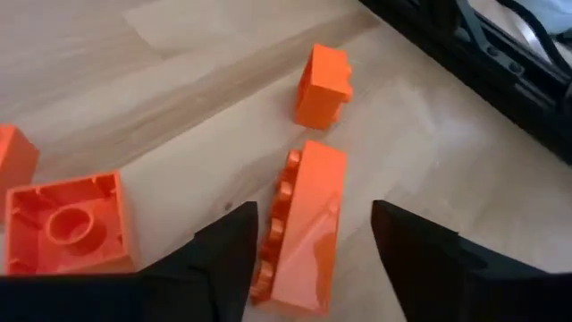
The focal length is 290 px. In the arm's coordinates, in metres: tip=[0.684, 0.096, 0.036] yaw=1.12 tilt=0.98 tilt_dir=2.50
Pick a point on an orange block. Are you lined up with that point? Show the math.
Orange block: pixel (304, 223)
Going straight down, the gripper lands at: (314, 213)
Offset right in the image ~ -0.005 m
Offset up in the image ~ -0.004 m
Image right, in the arm's axes = (cos(yaw), sin(yaw)) = (cos(1.12), sin(1.12)) = (0.436, 0.900)
Image up, in the arm's axes = (-sin(yaw), cos(yaw)) = (-0.900, 0.436)
Move = offset right * image right + offset up * image up = -0.005 * (0.436, 0.900) + (-0.004) * (-0.900, 0.436) = (0.001, -0.006) m
New position = tip + move = (0.684, 0.096) + (0.001, -0.006) = (0.685, 0.090) m
Distance to move = sqrt(0.001**2 + (-0.006)**2) = 0.006 m
Lined up (within 0.02 m)? 0.006 < 0.02, so yes
